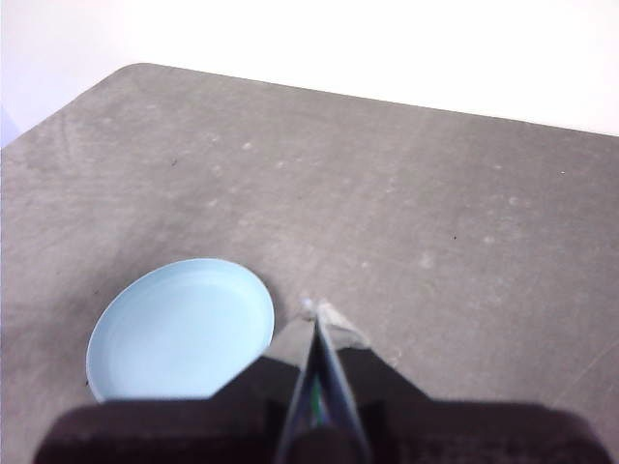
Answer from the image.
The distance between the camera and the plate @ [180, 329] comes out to 492 millimeters.
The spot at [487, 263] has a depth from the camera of 524 millimeters.
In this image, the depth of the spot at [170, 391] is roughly 443 millimeters.
